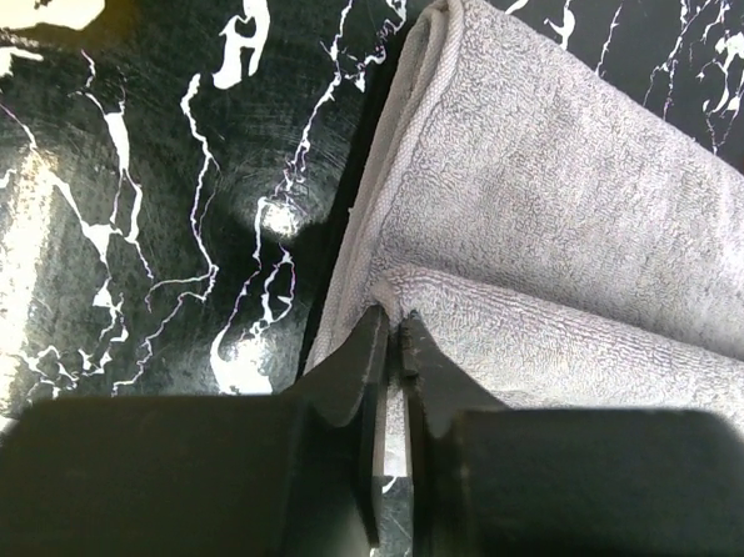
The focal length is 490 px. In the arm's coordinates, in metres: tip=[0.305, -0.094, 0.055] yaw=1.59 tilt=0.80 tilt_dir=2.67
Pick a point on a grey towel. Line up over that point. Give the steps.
Grey towel: at (584, 257)
Going straight down, the gripper lands at: (395, 324)
Offset right in the image ≈ 0.103 m
Offset up in the image ≈ 0.010 m
Image right, in the arm's axes = (cos(yaw), sin(yaw)) = (cos(1.59), sin(1.59)) = (-0.019, 1.000)
Image up, in the arm's axes = (-sin(yaw), cos(yaw)) = (-1.000, -0.019)
Move = offset right × image right + offset up × image up = 0.103 × (-0.019, 1.000) + 0.010 × (-1.000, -0.019) = (-0.012, 0.103) m
New position = tip + move = (0.305, -0.094) + (-0.012, 0.103) = (0.293, 0.009) m
Length of the move = √((-0.012)² + 0.103²) = 0.104 m
Lined up already (within 0.02 m)? 0.104 ≥ 0.02, so no
